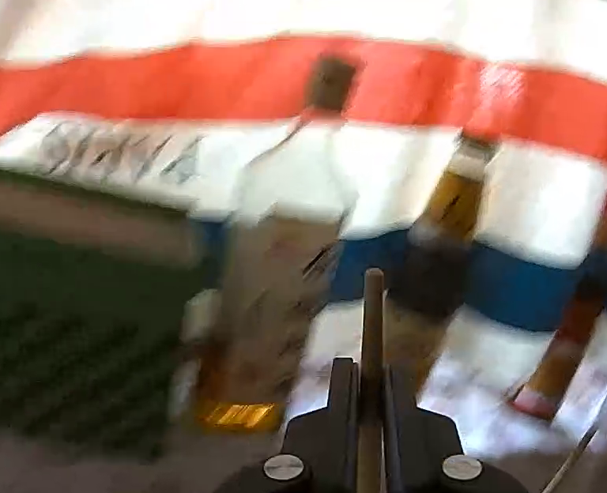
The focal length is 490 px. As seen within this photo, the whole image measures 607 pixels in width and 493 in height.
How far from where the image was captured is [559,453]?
0.394 m

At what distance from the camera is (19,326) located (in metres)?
0.220

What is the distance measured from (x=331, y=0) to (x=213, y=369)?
0.830 ft

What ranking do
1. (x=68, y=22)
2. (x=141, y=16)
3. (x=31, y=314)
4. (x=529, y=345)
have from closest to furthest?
(x=31, y=314)
(x=68, y=22)
(x=141, y=16)
(x=529, y=345)

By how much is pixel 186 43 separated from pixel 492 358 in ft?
1.060

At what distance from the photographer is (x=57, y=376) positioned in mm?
233

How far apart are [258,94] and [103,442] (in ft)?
0.784

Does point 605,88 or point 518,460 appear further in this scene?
point 518,460

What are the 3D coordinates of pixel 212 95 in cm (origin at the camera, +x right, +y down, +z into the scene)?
(-6.4, -10.3, 31.9)

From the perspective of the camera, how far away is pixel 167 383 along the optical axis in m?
0.251

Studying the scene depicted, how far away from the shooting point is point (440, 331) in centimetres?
35.9

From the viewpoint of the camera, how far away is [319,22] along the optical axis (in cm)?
29.6

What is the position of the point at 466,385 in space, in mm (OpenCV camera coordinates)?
(171, 149, 481)

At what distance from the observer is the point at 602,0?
10.86 inches

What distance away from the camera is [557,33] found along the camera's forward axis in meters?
0.300

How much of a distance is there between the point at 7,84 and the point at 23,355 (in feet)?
0.544

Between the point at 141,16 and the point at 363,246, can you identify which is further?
the point at 363,246

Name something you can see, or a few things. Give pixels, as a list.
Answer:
- wooden chopstick (368, 479)
